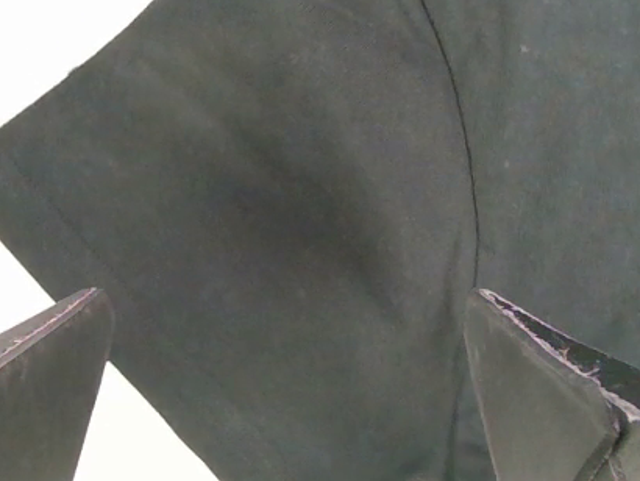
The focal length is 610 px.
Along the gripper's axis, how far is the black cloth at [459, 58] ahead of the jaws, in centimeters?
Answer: 9.3 centimeters
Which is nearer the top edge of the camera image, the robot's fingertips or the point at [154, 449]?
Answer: The robot's fingertips
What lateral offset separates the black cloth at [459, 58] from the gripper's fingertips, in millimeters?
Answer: Right: 56 millimeters
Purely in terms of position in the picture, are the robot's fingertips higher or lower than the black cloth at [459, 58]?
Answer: Lower
